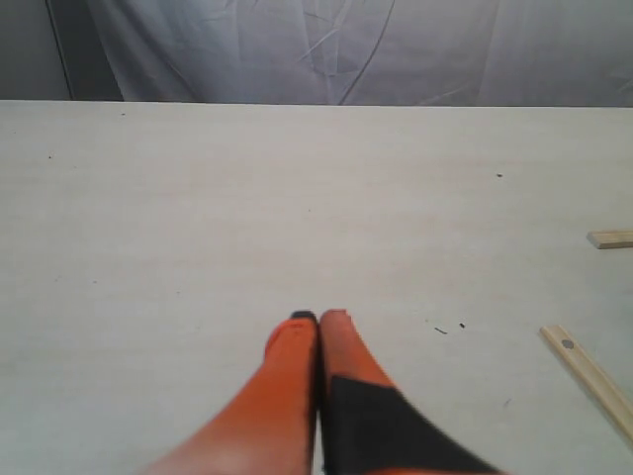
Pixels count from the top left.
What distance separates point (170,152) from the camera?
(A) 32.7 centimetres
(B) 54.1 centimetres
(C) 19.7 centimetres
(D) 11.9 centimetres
(B)
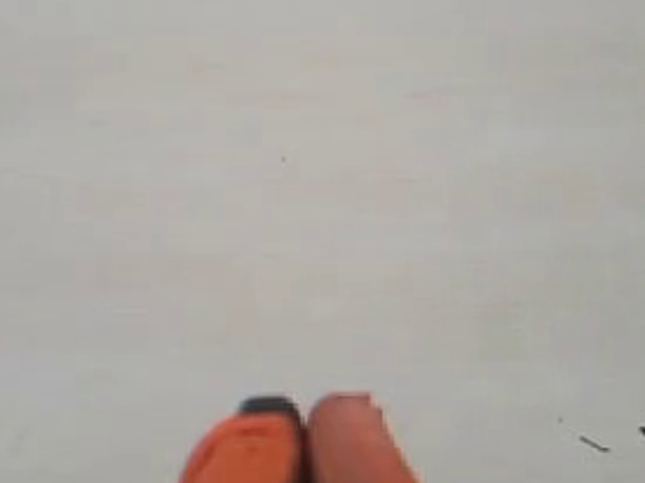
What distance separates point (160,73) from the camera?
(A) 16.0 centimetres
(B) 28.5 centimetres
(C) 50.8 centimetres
(C)
